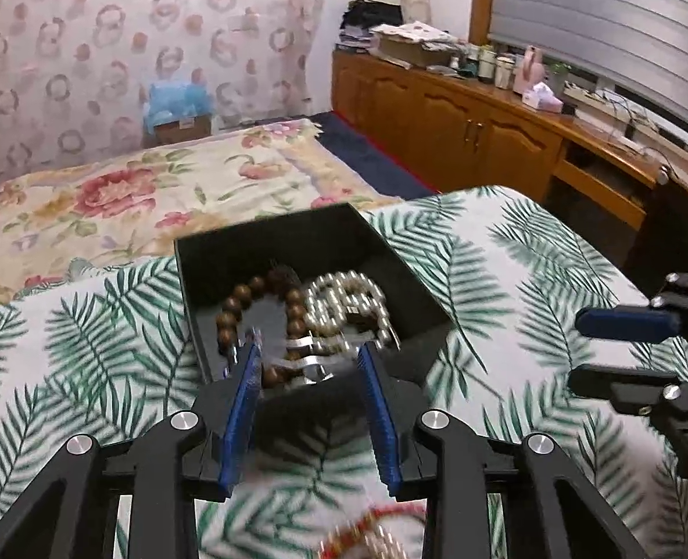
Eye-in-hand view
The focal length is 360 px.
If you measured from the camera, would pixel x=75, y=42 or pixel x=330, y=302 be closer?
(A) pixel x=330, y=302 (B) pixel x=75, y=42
A
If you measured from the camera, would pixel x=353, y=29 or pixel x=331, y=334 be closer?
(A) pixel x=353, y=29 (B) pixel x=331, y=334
B
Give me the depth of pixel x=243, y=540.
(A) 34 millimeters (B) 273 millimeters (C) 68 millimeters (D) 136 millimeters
D
